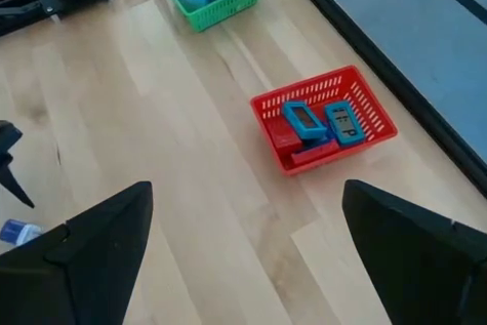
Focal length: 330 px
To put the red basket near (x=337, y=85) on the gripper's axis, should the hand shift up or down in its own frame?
Down.

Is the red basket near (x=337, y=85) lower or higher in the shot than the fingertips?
Higher.

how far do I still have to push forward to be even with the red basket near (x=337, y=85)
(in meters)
0.368 meters.

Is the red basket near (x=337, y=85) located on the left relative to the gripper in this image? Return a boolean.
False

